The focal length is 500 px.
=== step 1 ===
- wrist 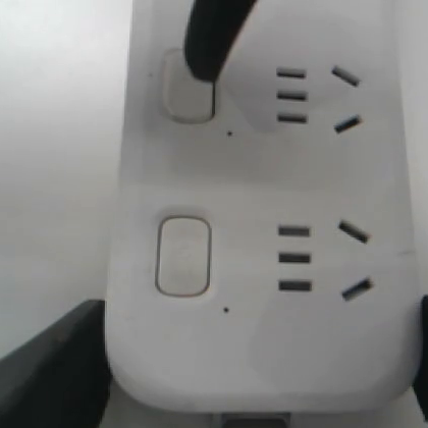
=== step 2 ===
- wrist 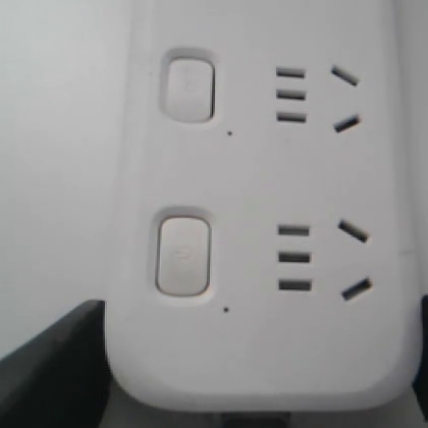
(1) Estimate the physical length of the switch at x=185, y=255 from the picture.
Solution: Lengthwise, the switch at x=185, y=255 comes in at around 1.7 cm.
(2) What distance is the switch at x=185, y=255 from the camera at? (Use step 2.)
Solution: From where the picture was taken, the switch at x=185, y=255 is about 10.8 cm away.
